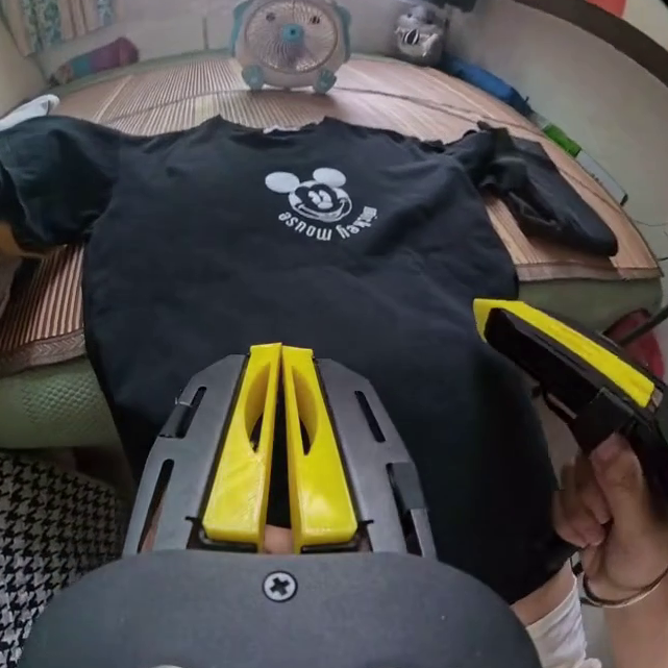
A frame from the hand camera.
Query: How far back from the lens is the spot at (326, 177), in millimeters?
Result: Estimated at 465 mm.
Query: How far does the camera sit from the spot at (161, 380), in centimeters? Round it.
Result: Roughly 24 cm from the viewpoint.
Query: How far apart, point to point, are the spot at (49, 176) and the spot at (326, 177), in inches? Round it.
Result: Somewhere around 17 in.
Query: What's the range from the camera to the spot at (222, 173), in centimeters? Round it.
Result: The camera is 42 cm from the spot at (222, 173).
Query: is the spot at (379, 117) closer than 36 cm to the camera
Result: No.
